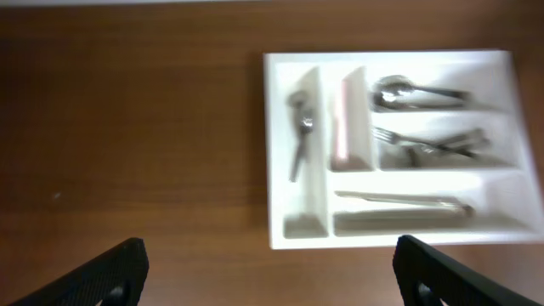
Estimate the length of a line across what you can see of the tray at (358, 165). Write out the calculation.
Real span ≈ 44.6 cm
Opposite edges: (267, 151), (528, 144)
Span in the image = √((528 - 267)² + (151 - 144)²) = 261 px
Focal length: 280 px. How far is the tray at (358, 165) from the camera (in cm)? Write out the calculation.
Depth = focal length · real span / span in the image = 280 · 44.6 / 261 = 47.8 cm
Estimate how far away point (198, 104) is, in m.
0.521
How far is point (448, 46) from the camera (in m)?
0.554
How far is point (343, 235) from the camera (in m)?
0.435
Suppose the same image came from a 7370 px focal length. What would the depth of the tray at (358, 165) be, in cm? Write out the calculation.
Depth = focal length · real span / span in the image = 7370 · 44.6 / 261 = 1259.4 cm
